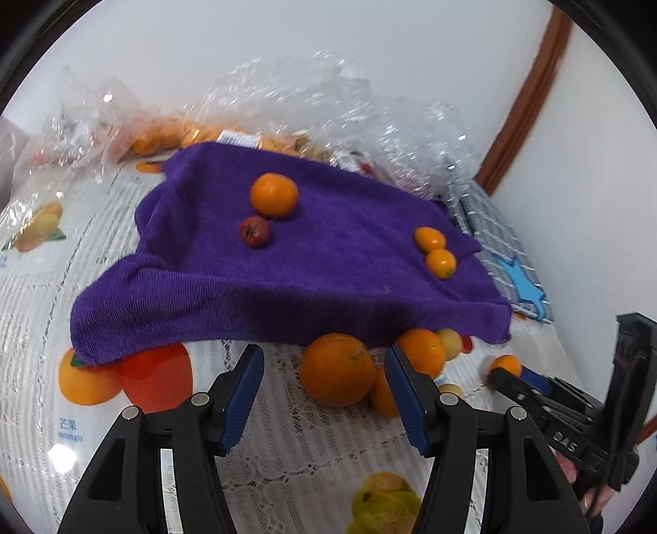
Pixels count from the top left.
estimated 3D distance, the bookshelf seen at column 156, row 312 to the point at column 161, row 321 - no bookshelf in view
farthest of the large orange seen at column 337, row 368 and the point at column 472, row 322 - the point at column 472, row 322
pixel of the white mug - not in this picture
